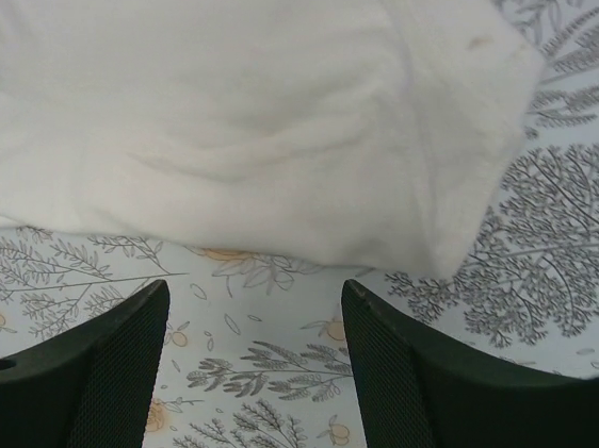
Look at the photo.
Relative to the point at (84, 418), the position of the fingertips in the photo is higher.
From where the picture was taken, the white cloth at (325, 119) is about 7 inches away.
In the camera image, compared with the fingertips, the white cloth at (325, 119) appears higher.
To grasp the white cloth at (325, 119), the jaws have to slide right.
